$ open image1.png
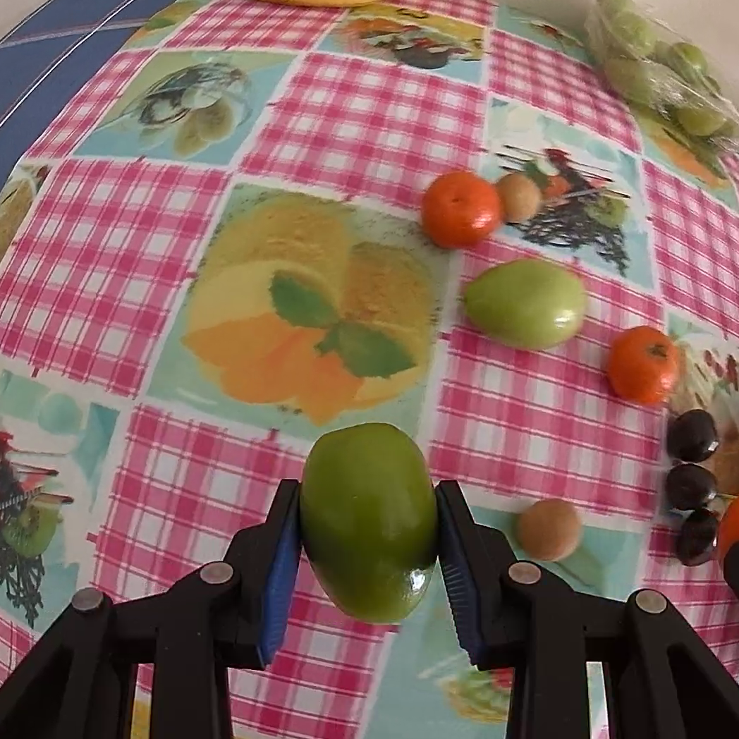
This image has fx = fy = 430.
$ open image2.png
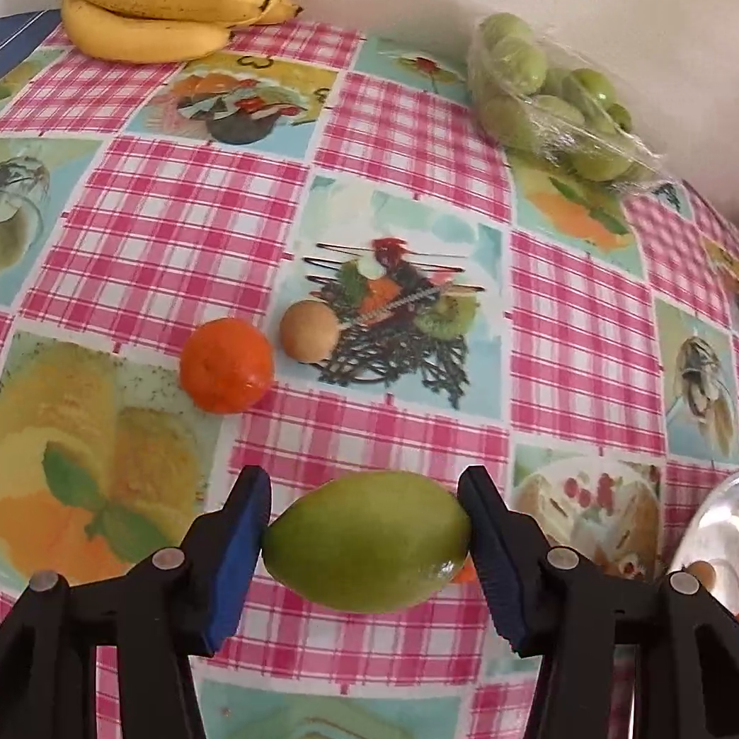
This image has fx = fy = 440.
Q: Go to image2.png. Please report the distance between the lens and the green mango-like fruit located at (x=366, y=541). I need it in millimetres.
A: 92
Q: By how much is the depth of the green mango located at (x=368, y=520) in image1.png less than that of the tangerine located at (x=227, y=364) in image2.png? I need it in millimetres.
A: 55
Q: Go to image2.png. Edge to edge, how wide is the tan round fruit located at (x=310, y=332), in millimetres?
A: 25
